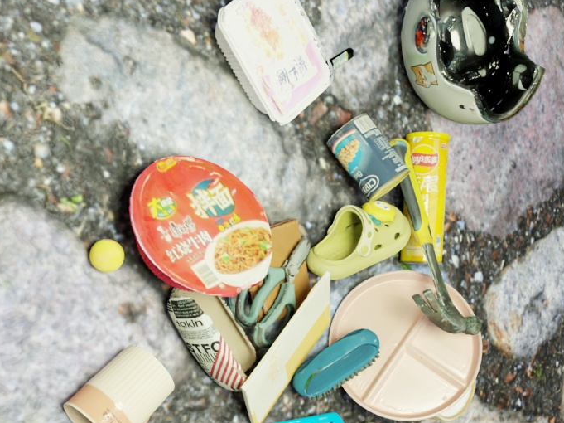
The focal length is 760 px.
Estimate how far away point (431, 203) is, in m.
1.21
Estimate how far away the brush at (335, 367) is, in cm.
110.6
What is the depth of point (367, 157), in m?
1.09
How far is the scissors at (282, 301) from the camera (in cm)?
106.1
